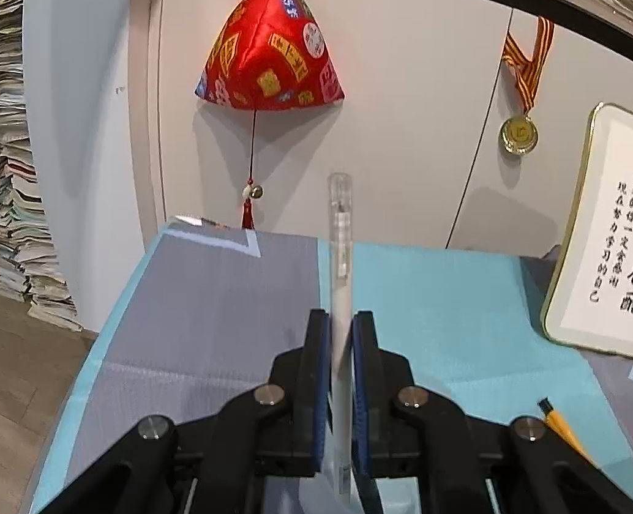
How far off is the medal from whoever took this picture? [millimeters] About 512 mm.
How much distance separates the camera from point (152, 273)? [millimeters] About 331 mm.
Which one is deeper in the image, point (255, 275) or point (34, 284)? Point (34, 284).
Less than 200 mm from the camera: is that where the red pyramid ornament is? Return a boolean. False
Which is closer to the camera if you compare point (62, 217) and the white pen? The white pen.
